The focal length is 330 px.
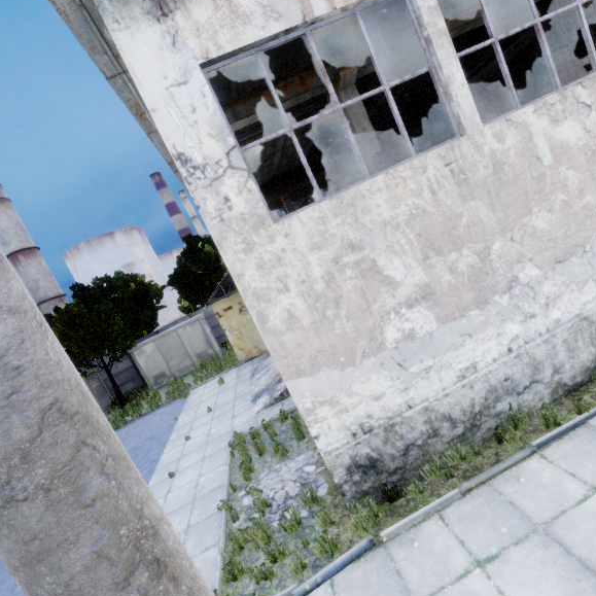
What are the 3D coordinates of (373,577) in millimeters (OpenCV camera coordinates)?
(1119, 4167, 4918)

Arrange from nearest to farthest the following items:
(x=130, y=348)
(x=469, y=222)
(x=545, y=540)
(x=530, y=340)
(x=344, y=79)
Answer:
(x=545, y=540), (x=469, y=222), (x=530, y=340), (x=344, y=79), (x=130, y=348)

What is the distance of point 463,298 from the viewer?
6000 mm

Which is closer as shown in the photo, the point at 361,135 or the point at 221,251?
the point at 221,251

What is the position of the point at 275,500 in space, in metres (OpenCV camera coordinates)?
(-0.50, 4.46, 7.25)

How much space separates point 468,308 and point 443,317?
53 cm

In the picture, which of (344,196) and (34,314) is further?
(344,196)

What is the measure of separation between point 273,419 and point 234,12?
408 inches

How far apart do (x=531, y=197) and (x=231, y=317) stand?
14944 mm

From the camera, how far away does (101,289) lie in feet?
88.2

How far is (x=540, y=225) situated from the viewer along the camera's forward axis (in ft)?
20.1

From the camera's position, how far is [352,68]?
7.86m

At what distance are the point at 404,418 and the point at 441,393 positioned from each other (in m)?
0.83

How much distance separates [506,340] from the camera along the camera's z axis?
6.21 meters

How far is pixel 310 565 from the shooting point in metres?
5.55

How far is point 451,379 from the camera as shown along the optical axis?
6087 millimetres

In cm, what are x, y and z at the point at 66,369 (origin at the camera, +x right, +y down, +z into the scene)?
(-74, 23, 105)

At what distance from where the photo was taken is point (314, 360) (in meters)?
5.65

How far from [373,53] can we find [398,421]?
641 centimetres

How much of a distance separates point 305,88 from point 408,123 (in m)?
16.9

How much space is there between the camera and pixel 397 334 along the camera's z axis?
5.85 meters

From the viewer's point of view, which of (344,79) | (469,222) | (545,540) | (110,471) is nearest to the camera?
(110,471)

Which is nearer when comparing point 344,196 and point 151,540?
point 151,540
